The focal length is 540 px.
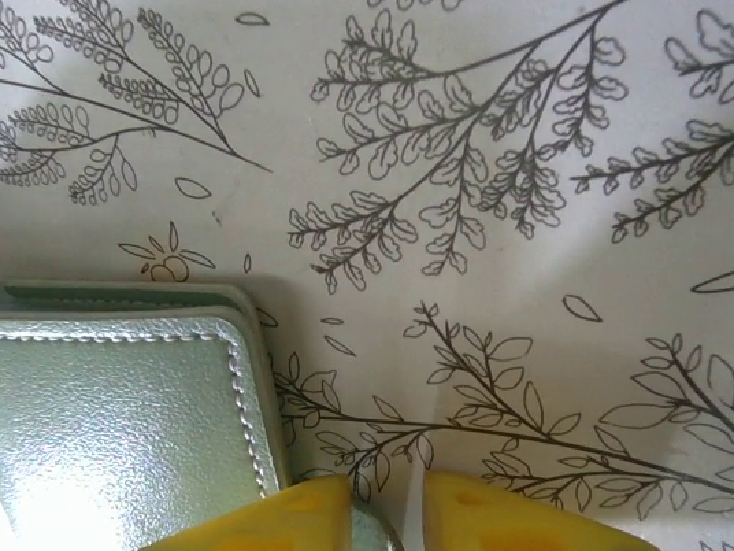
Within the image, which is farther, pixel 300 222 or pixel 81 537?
pixel 81 537

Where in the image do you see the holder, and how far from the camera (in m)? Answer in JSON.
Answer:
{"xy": [103, 405], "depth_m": 0.096}

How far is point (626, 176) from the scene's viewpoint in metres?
0.063

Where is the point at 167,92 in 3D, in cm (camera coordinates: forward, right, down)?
(8.1, -3.0, -2.7)

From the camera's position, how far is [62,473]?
0.109m

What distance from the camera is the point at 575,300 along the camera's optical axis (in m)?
0.070

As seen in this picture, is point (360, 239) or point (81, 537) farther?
point (81, 537)

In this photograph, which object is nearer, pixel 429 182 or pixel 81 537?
pixel 429 182

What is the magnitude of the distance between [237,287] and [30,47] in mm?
50

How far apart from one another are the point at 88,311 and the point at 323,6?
0.062m

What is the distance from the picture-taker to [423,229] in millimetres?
75

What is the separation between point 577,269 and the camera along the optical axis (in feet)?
0.226

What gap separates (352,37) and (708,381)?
64mm

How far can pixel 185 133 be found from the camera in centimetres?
8.3

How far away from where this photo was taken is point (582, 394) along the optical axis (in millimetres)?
75

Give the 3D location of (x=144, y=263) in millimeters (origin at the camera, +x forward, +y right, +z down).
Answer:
(96, -39, -2)

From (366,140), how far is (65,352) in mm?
64

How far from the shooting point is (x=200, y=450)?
0.095 metres
